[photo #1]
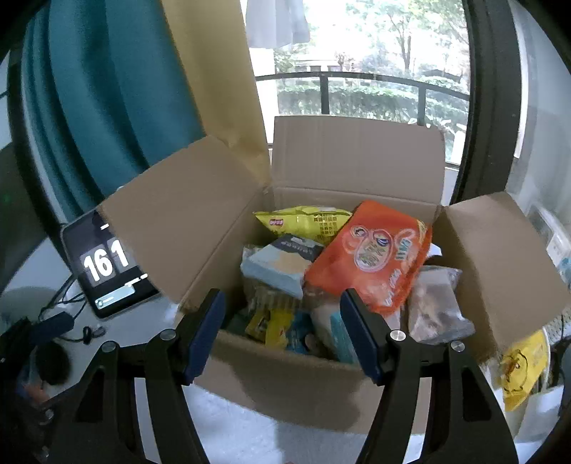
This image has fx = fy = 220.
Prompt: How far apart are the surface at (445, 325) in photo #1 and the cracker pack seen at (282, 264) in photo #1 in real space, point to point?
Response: 17 cm

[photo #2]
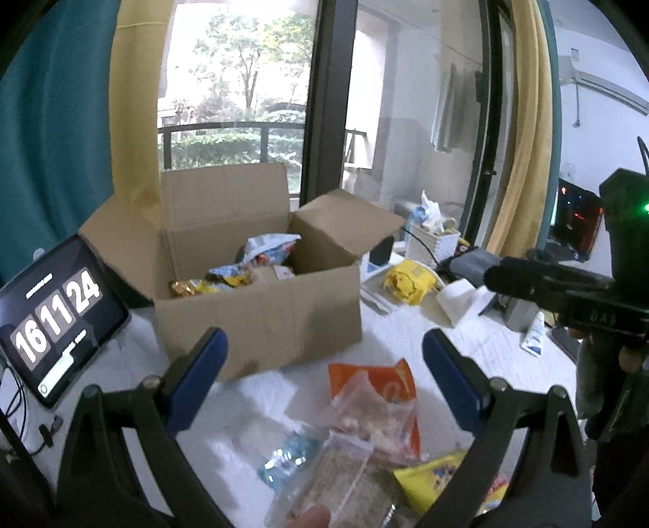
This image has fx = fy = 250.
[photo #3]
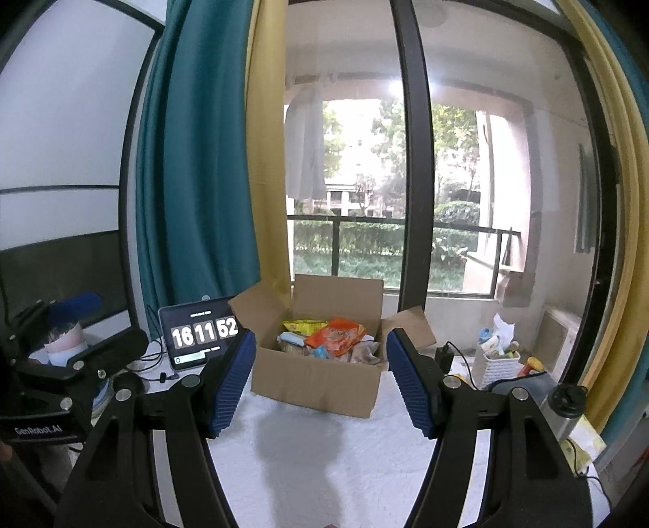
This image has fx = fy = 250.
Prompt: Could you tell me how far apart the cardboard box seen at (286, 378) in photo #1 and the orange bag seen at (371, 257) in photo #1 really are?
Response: 14 cm

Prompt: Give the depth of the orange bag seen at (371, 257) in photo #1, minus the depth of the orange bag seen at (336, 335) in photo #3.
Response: -39 cm

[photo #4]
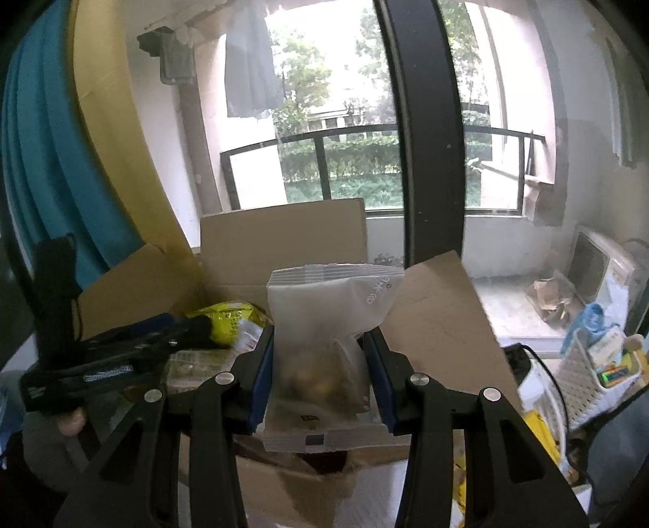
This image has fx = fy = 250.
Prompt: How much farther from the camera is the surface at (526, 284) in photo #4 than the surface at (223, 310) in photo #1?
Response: 134 cm

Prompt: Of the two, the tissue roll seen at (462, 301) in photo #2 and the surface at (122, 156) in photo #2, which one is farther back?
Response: The tissue roll seen at (462, 301) in photo #2

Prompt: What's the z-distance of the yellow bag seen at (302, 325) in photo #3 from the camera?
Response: 66 cm

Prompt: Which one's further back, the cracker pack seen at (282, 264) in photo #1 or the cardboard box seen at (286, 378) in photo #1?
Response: The cracker pack

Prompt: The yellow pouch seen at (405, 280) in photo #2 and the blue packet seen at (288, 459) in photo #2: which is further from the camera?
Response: The yellow pouch

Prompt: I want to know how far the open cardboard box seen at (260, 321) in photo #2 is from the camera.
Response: 27 cm

